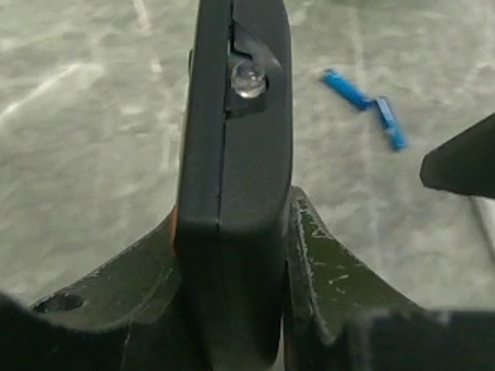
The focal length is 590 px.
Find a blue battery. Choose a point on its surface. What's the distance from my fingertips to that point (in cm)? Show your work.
Where the fingertips would meet: pixel (253, 198), depth ≈ 14.9 cm
Blue battery: pixel (336, 83), depth ≈ 42.6 cm
Ahead = object depth - fingertip depth = 42.6 - 14.9 = 27.7 cm
Right of the fingertips ≈ 4.9 cm
Down from the fingertips ≈ -5.0 cm
Straight-line distance = √(ahead² + right² + down²) = √(27.7² + 4.9² + (-5.0)²) = 28.6 cm
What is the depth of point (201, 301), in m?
0.079
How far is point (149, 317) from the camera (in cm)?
7.1
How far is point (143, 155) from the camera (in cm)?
30.8
